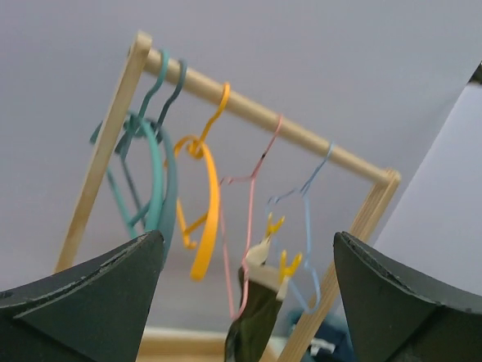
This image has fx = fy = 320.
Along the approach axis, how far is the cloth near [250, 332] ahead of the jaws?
0.087 meters.

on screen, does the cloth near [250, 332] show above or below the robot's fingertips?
Below.

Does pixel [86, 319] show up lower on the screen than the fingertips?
Yes.

